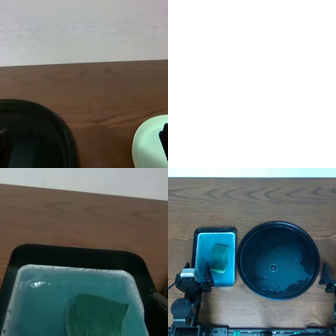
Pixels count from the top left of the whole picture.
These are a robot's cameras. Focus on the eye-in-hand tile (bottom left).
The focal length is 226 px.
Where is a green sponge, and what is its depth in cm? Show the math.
Position in the image: (97, 316)
Opposite edges: (66, 319), (121, 327)
Apparent size = √((121 − 66)² + (327 − 319)²) = 56 px
Actual size ≈ 6.0 cm
Depth = focal length × actual size ÷ apparent size = 226 × 6.0 ÷ 56 = 24.2 cm
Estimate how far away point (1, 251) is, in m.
0.370
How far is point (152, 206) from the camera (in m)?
0.581
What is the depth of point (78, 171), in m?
0.586
